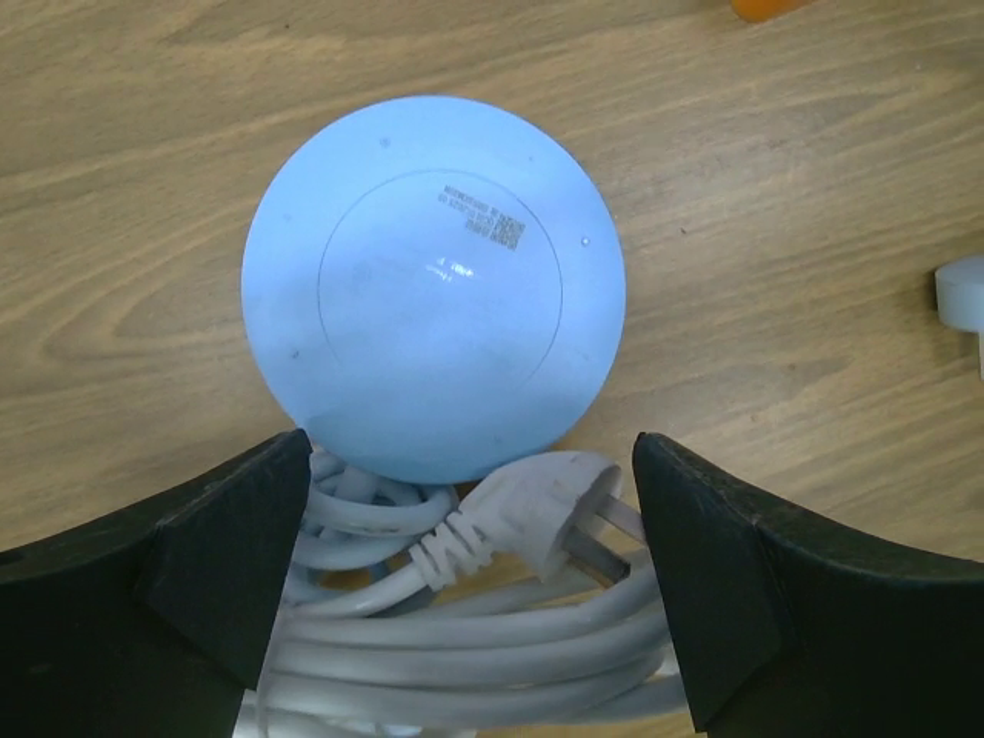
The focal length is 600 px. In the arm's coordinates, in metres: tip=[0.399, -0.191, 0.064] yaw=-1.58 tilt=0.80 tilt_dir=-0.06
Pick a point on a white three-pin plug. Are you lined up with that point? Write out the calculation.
White three-pin plug: pixel (538, 508)
Going straight down, the gripper lands at: (472, 433)
Offset right in the image ≈ 0.015 m
Offset up in the image ≈ -0.014 m
Image right, in the arm's axes = (cos(yaw), sin(yaw)) = (cos(-1.58), sin(-1.58)) = (-0.009, -1.000)
Image up, in the arm's axes = (-sin(yaw), cos(yaw)) = (1.000, -0.009)
Move = offset right × image right + offset up × image up = 0.015 × (-0.009, -1.000) + (-0.014) × (1.000, -0.009) = (-0.014, -0.015) m
New position = tip + move = (0.399, -0.191) + (-0.014, -0.015) = (0.385, -0.206) m
Distance to move = √((-0.014)² + (-0.015)²) = 0.021 m
Lined up (within 0.02 m)? 0.021 ≥ 0.02, so no
